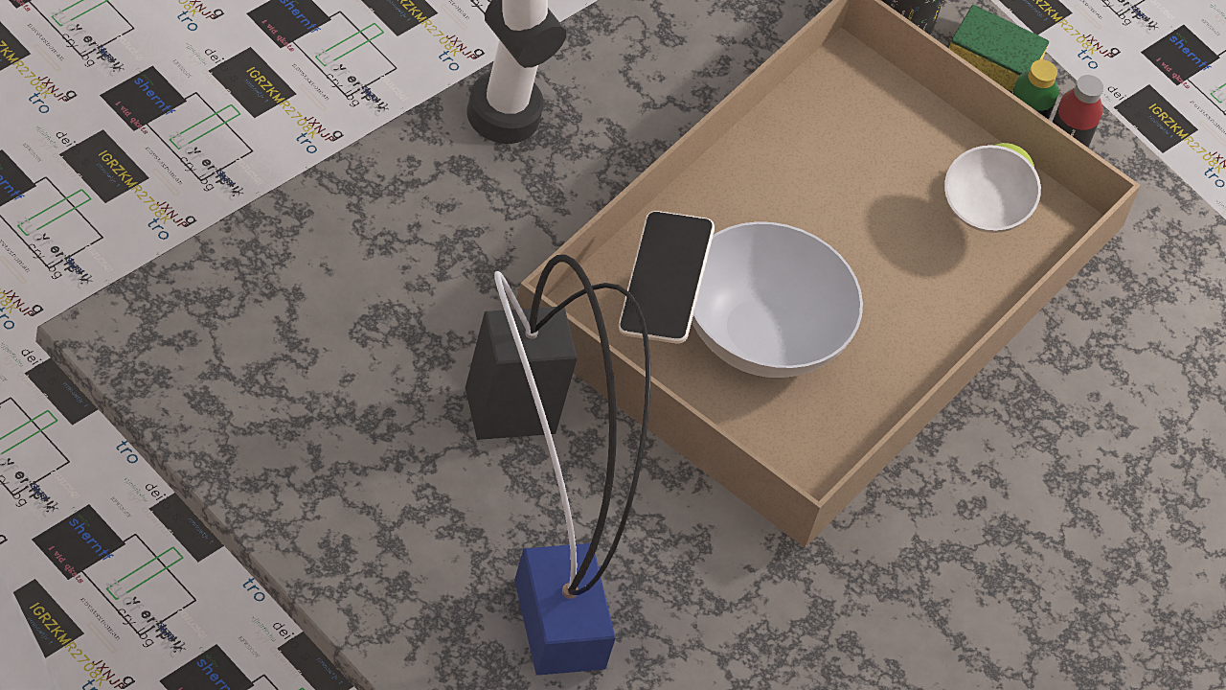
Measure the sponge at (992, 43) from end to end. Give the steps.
Actual size: about 9.2 cm
Edge pixels: (961, 25), (1031, 66)
Apparent size = sqrt((1031 - 961)^2 + (66 - 25)^2) = 81 px
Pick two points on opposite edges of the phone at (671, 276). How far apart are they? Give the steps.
Actual size: about 7.4 cm
Edge pixels: (633, 267), (700, 284)
Apparent size = sqrt((700 - 633)^2 + (284 - 267)^2) = 69 px
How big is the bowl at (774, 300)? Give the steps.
Actual size: about 17.5 cm
Edge pixels: (701, 282), (859, 321)
Apparent size = sqrt((859 - 701)^2 + (321 - 282)^2) = 163 px
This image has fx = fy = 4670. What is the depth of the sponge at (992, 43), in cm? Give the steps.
Distance from the camera = focal length * actual size / apparent size = 4670 * 9.2 / 81 = 530.4 cm
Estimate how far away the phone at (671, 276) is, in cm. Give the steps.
Distance from the camera = focal length * actual size / apparent size = 4670 * 7.4 / 69 = 500.8 cm
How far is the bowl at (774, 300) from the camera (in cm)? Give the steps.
Distance from the camera = focal length * actual size / apparent size = 4670 * 17.5 / 163 = 501.4 cm
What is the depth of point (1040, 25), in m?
6.507
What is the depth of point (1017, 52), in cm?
525.9
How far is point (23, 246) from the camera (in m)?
5.982
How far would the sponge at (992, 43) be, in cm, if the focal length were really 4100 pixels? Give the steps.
Distance from the camera = focal length * actual size / apparent size = 4100 * 9.2 / 81 = 465.7 cm
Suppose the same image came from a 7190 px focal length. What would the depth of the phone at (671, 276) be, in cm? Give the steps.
Distance from the camera = focal length * actual size / apparent size = 7190 * 7.4 / 69 = 771.1 cm
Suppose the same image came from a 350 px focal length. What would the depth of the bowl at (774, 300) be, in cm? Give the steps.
Distance from the camera = focal length * actual size / apparent size = 350 * 17.5 / 163 = 37.6 cm
